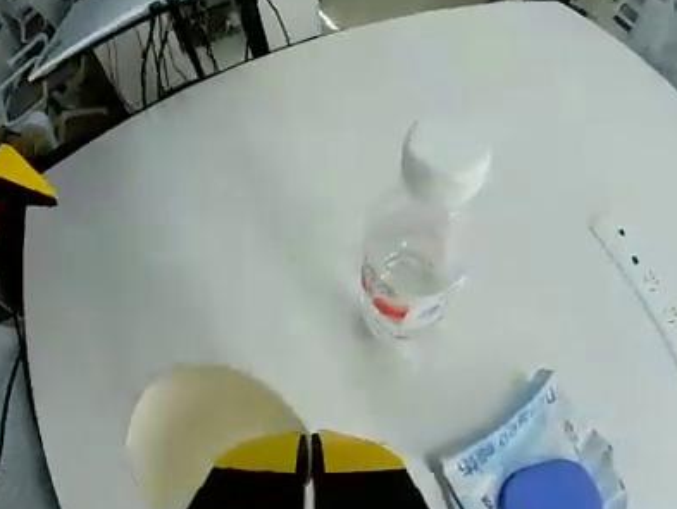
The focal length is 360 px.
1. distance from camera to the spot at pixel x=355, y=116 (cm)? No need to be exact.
39
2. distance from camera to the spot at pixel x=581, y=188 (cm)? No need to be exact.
33
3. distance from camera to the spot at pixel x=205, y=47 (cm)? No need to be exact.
180
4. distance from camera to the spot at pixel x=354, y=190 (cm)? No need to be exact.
34
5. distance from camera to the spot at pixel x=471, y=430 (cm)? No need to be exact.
23
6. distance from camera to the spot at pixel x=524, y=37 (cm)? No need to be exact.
50
